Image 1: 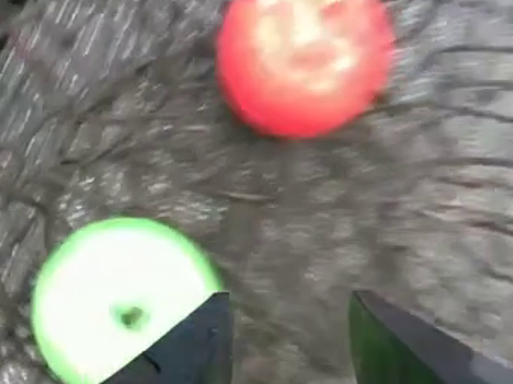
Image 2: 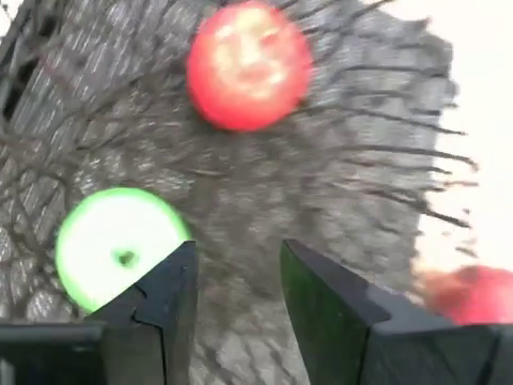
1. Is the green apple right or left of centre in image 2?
left
